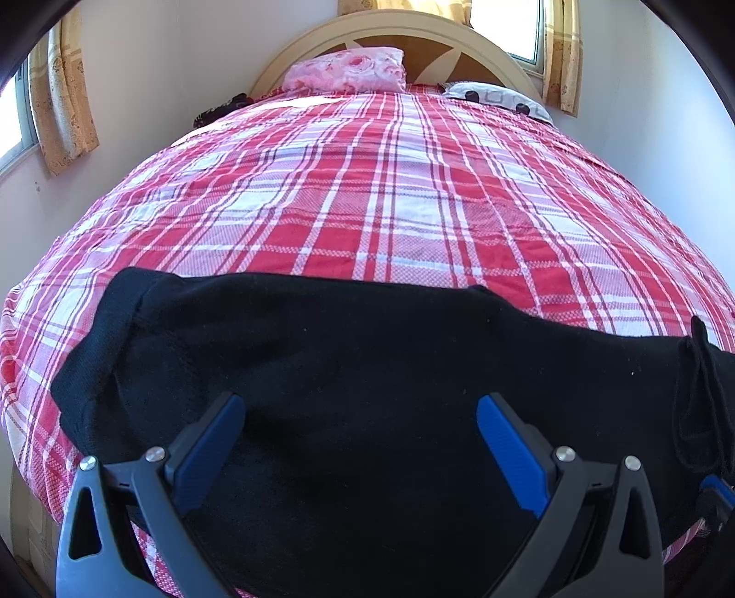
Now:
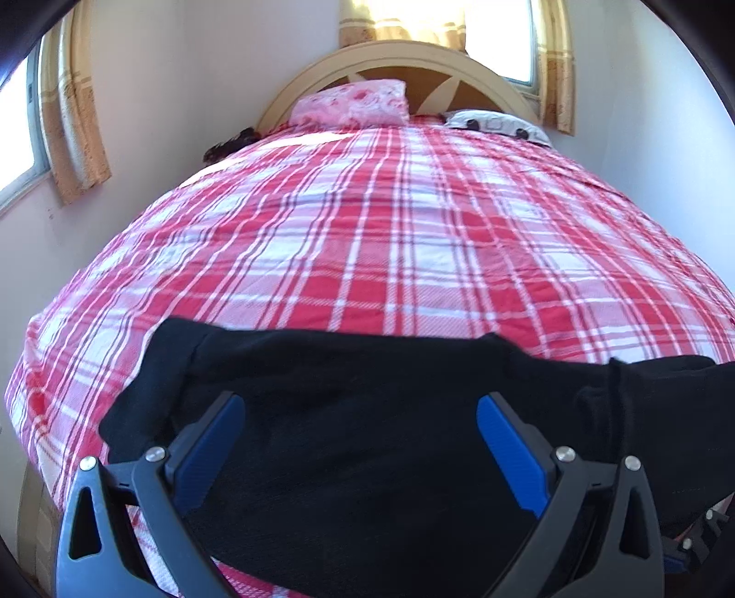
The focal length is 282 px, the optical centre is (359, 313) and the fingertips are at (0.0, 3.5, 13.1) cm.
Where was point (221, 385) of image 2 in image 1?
[163, 337]
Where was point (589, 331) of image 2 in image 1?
[590, 297]
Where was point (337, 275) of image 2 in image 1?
[307, 223]
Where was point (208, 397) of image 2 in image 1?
[151, 352]
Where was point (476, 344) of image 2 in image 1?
[458, 295]
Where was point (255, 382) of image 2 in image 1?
[195, 331]
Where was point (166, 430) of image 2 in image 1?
[109, 387]
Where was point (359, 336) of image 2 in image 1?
[320, 279]
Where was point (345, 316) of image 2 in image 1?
[310, 263]
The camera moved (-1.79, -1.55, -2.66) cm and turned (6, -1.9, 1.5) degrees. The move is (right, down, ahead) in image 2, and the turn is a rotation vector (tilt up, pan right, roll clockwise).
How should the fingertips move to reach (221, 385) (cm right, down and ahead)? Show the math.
Same point in image 1: (163, 337)
Lens distortion: too large to triangulate
Depth ≈ 15.4 cm
Right of the camera ≈ -8.5 cm
Down from the camera ≈ 4.4 cm
From the fingertips = (right, down, depth) - fingertips = (-8.5, 4.4, 15.4) - (0.0, 3.5, 13.1) = (-8.5, 0.9, 2.3) cm
If I closed now, would that point be between the fingertips? no
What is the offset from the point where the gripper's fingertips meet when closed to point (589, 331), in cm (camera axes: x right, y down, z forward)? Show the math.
Same point in image 1: (590, 297)
Lens distortion: too large to triangulate
Depth ≈ 17.8 cm
Right of the camera ≈ 19.3 cm
Down from the camera ≈ 1.5 cm
From the fingertips = (right, down, depth) - fingertips = (19.3, 1.5, 17.8) - (0.0, 3.5, 13.1) = (19.3, -2.0, 4.7) cm
If I closed now, would that point be between the fingertips? no
